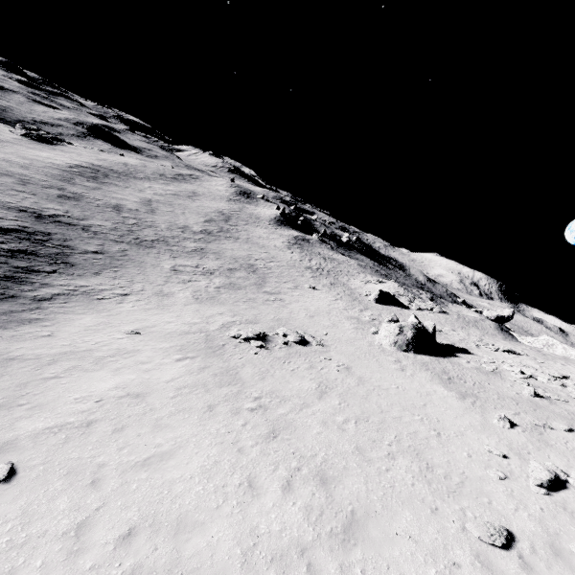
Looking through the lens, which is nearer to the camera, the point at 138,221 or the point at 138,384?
the point at 138,384

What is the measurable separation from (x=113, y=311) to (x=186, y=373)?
34.3 ft

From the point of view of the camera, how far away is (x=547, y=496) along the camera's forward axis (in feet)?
32.4

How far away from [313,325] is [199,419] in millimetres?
17467

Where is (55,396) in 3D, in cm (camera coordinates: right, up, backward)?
(-897, -422, -1198)

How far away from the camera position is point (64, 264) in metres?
27.0

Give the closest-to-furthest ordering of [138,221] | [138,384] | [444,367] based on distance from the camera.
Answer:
[138,384] → [444,367] → [138,221]

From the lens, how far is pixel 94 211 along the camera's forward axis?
153ft

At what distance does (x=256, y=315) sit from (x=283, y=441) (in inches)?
681

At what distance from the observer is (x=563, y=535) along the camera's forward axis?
27.8 feet

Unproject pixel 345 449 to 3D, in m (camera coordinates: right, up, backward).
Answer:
(2.11, -5.88, -11.10)

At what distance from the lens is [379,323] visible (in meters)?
34.4

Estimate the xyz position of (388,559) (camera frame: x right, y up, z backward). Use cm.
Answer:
(241, -645, -728)

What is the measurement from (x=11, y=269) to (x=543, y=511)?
104 feet

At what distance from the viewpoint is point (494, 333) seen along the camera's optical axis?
140 ft

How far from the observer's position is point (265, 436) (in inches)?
448

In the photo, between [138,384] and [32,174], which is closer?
[138,384]

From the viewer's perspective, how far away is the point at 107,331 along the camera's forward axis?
18929 mm

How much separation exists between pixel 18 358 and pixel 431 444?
59.6 feet

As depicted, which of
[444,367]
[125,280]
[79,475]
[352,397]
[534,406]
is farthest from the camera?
[125,280]

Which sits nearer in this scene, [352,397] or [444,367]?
[352,397]

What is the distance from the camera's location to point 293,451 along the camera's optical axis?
10.7 metres

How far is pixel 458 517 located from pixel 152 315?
21213 millimetres
